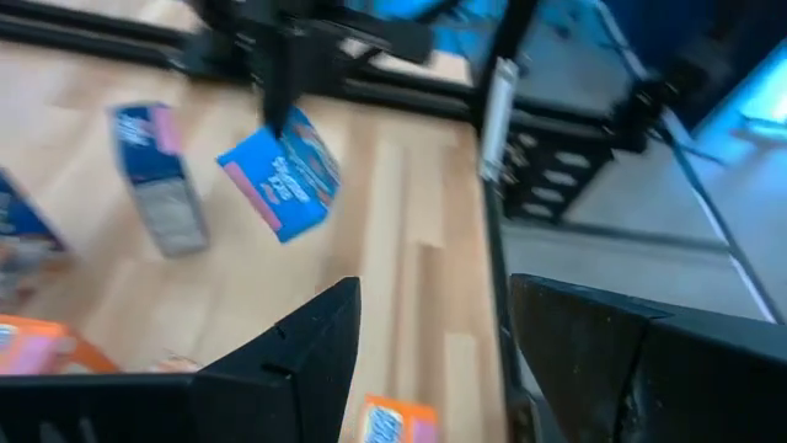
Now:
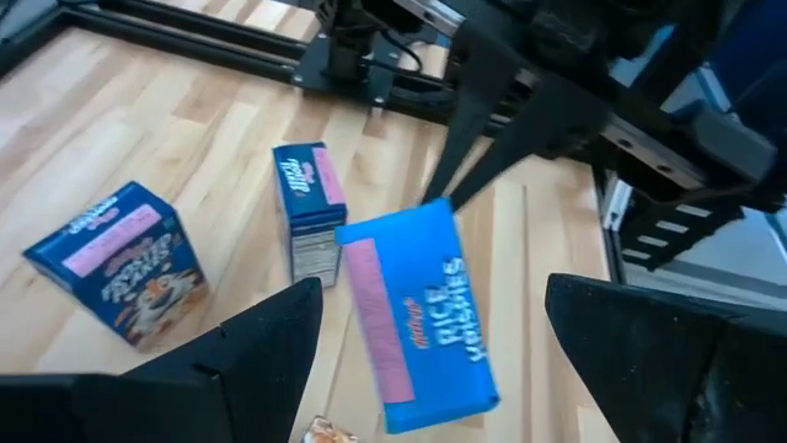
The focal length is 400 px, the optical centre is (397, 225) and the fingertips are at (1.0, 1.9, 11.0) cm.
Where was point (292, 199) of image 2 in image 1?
[131, 153]
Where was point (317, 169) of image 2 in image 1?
[158, 125]
